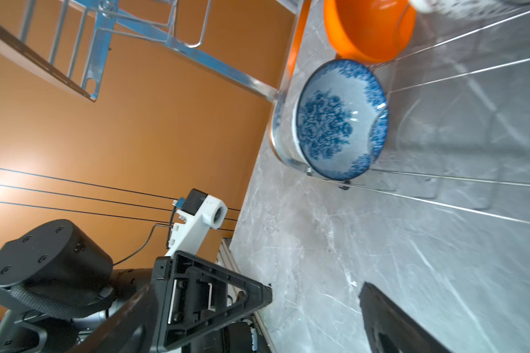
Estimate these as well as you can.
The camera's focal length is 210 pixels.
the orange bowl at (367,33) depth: 9.5in.
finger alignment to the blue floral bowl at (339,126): Right by 4.3in, up by 0.9in.
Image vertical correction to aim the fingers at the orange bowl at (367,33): Up.
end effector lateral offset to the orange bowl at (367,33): Right by 5.2in.
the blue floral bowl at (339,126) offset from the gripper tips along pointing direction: 8.0in.
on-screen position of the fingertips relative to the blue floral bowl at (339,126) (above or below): Below.
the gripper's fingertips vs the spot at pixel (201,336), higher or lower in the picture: Higher.
